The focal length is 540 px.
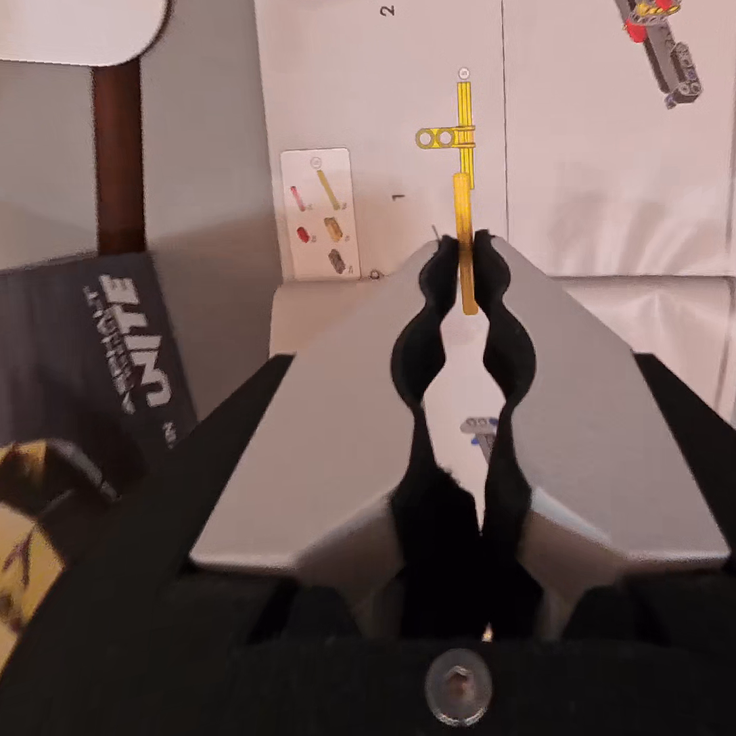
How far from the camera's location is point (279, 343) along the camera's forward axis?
0.745ft

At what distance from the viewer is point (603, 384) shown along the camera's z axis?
0.085 metres

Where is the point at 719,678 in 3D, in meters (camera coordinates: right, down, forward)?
(0.033, 0.029, 0.049)

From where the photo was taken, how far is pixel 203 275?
25.1 cm

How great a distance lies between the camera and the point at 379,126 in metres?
0.210

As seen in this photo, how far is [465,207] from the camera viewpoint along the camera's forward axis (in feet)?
0.461

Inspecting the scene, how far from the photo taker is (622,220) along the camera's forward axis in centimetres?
20.0

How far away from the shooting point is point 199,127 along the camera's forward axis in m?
0.231

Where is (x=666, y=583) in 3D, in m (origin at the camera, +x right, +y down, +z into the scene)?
(0.035, 0.025, 0.060)

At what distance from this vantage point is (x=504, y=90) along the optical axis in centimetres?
19.6

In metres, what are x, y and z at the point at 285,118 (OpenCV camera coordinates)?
(-0.030, -0.100, 0.218)

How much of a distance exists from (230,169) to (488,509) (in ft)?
0.660

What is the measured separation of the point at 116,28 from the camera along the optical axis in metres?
0.223
